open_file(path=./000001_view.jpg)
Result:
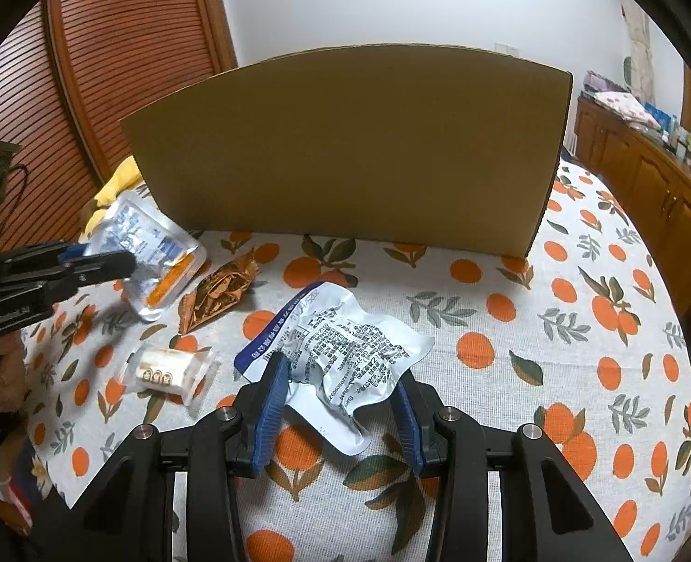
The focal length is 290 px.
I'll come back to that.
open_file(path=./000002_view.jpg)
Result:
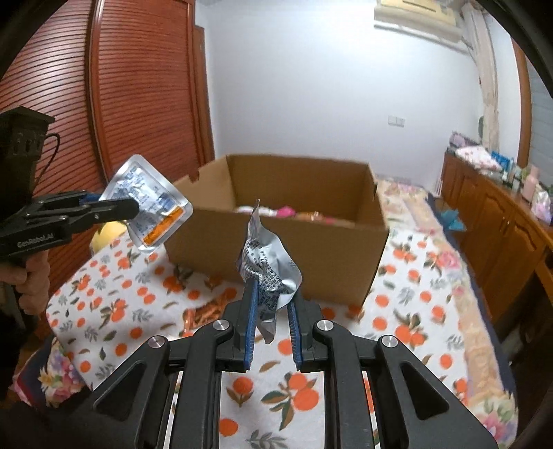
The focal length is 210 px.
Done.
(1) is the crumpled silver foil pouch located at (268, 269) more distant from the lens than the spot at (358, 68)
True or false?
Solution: false
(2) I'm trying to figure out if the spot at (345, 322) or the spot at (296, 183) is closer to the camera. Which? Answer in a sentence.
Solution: Between the spot at (345, 322) and the spot at (296, 183), the lens is nearest to the spot at (345, 322).
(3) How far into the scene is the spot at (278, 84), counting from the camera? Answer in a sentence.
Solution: Along the camera's viewing axis, the spot at (278, 84) is 1.742 m out.
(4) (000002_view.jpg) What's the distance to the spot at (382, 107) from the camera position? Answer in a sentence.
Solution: The spot at (382, 107) lies at roughly 1.559 m from the camera.
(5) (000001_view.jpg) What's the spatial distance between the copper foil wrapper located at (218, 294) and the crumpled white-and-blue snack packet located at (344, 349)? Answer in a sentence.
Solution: As the crow flies, the copper foil wrapper located at (218, 294) to the crumpled white-and-blue snack packet located at (344, 349) is 0.089 m.
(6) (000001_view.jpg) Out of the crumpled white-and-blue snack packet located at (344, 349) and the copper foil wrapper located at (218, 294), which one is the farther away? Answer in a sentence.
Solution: Depth comparison of the crumpled white-and-blue snack packet located at (344, 349) and the copper foil wrapper located at (218, 294): the farther is the copper foil wrapper.
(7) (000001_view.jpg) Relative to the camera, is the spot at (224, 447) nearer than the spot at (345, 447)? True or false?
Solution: true
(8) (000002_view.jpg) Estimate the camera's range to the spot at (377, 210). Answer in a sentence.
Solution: Along the camera's viewing axis, the spot at (377, 210) is 0.234 m out.
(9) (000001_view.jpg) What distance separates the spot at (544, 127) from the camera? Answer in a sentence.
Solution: The scene depth at the spot at (544, 127) is 0.099 m.
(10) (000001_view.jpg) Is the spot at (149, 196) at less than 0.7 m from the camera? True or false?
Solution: true
